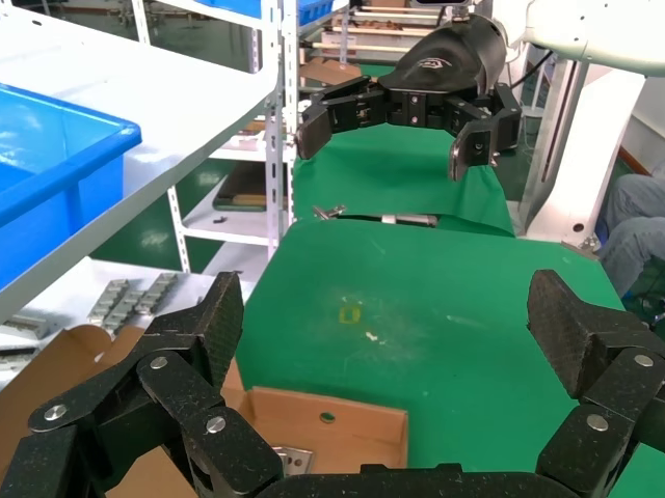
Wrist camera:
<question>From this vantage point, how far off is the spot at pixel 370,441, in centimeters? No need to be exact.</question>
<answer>Approximately 50cm</answer>
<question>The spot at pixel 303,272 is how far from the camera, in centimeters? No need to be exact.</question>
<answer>Approximately 77cm</answer>
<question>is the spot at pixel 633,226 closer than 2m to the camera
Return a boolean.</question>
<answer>True</answer>
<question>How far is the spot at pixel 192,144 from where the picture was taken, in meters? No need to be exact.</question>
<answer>Approximately 0.51m</answer>
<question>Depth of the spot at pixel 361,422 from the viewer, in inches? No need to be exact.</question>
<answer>Approximately 20in</answer>
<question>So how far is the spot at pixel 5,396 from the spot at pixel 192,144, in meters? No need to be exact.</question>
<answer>Approximately 0.31m</answer>
